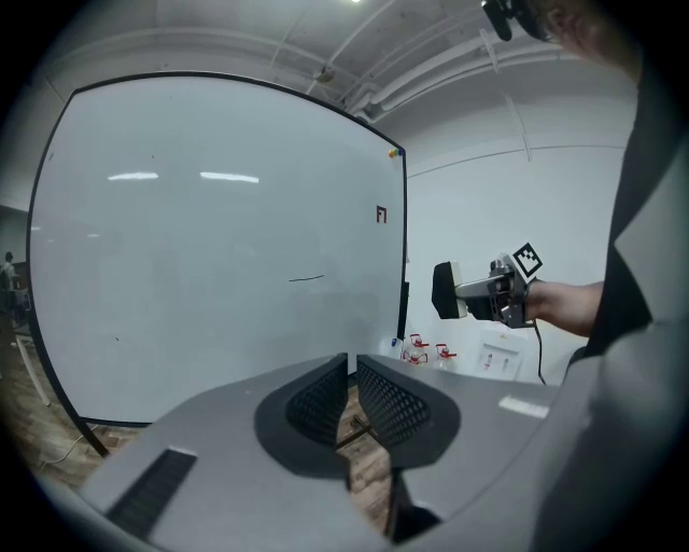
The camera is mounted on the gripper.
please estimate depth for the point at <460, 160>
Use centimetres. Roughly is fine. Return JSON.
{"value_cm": 116}
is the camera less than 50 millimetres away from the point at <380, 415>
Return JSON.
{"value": false}
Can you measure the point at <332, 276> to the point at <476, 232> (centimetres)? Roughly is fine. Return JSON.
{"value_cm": 138}
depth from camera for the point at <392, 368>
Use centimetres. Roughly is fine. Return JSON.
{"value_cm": 9}
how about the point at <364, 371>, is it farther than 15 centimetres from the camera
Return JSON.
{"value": false}
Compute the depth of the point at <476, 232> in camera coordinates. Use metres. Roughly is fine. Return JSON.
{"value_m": 1.15}
